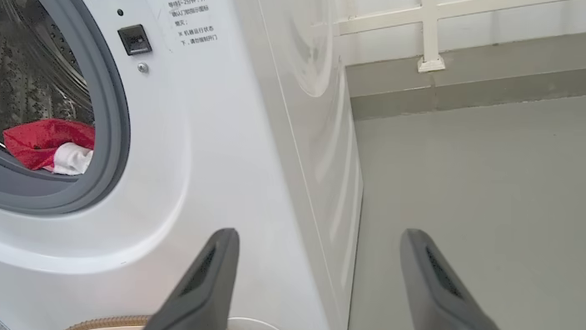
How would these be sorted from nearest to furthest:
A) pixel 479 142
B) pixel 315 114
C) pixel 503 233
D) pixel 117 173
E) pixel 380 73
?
pixel 117 173 → pixel 315 114 → pixel 503 233 → pixel 479 142 → pixel 380 73

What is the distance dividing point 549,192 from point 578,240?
0.136 meters

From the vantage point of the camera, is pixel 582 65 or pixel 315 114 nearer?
pixel 315 114

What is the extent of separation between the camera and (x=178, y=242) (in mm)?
435

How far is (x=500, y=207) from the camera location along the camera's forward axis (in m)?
0.754

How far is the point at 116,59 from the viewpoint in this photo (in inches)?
14.00

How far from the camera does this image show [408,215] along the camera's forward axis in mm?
792

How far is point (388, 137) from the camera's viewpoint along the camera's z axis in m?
1.084

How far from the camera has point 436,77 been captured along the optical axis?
1.160 metres

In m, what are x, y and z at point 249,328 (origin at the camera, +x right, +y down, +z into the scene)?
(-0.056, 0.207, 0.500)

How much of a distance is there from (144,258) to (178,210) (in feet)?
0.306

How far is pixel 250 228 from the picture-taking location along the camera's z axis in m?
0.404

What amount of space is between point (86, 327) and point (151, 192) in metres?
0.251

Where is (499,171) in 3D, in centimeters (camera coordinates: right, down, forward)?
(43.3, 1.3, 84.6)

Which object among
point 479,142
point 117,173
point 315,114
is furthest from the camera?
point 479,142

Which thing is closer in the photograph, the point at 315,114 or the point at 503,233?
the point at 315,114

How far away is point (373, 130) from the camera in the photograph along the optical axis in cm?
113.8

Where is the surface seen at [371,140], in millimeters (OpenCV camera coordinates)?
(206, -63, 1089)

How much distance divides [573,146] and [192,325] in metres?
1.005

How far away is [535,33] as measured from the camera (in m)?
1.241

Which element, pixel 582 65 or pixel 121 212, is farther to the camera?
pixel 582 65

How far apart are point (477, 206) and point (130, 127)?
2.102 ft

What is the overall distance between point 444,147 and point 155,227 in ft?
2.441
